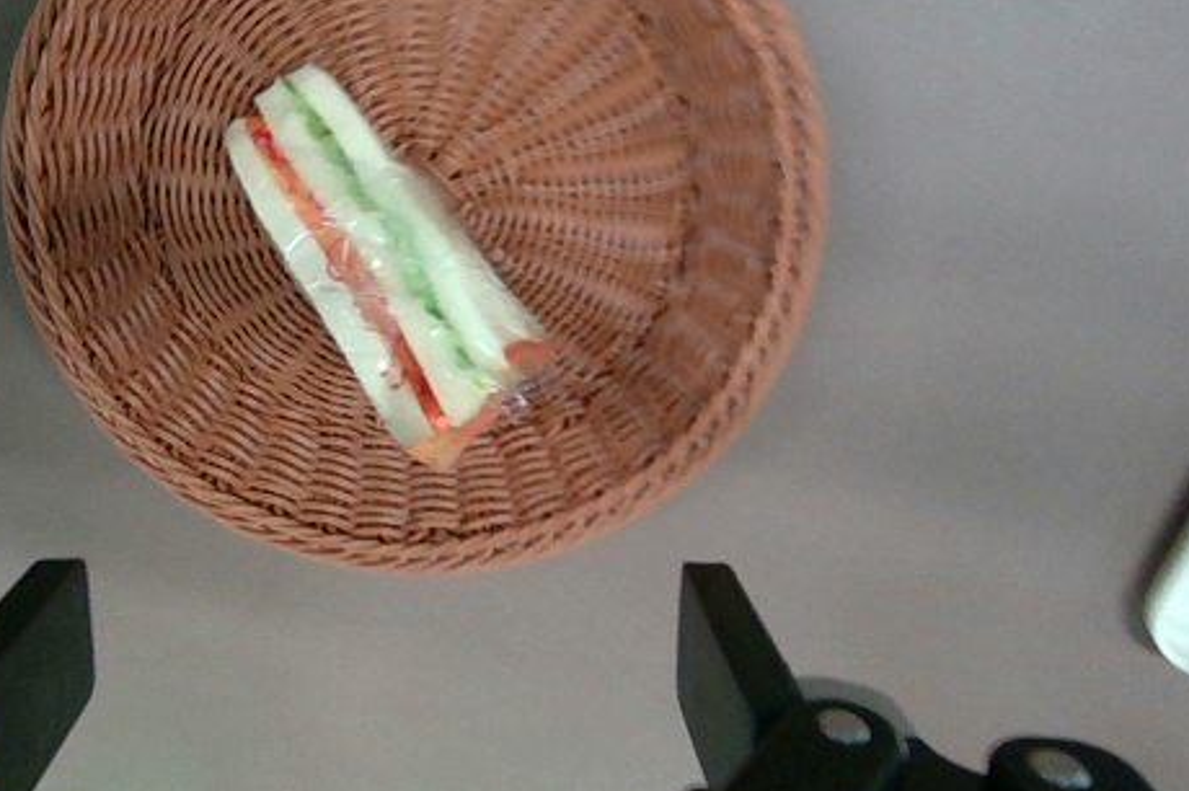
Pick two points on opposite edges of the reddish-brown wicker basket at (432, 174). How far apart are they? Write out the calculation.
Real span ≈ 28.7 cm
Opposite edges: (6, 174), (823, 174)
Span in the image = 823 − 6 = 817 px
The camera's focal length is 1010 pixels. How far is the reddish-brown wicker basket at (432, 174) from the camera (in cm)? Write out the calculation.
Depth = focal length × real span / span in the image = 1010 × 28.7 / 817 = 35.5 cm
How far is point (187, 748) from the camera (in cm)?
50.7
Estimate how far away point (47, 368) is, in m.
0.440
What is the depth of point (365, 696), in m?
0.494
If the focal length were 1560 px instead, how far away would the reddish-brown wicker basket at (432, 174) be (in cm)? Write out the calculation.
Depth = focal length × real span / span in the image = 1560 × 28.7 / 817 = 54.8 cm
